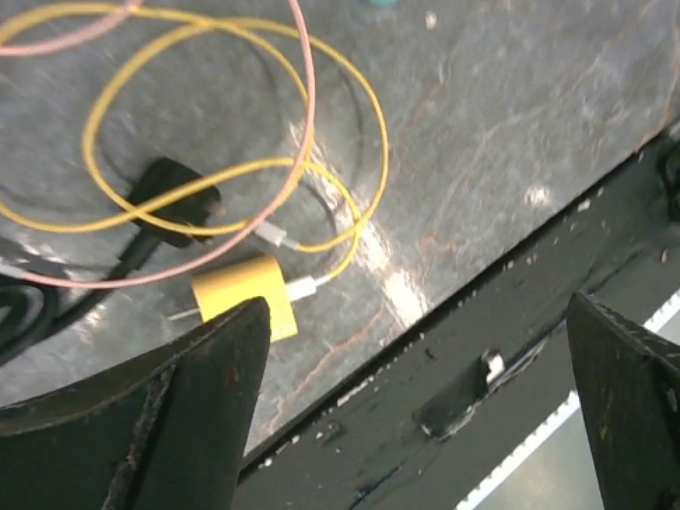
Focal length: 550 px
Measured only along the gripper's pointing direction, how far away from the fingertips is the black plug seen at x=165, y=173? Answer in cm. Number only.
10.0
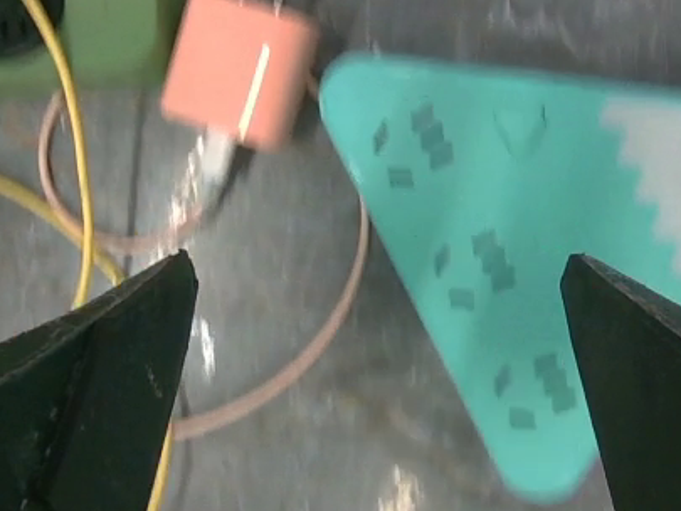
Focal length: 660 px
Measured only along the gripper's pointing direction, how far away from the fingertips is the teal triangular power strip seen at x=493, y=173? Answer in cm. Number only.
4.9
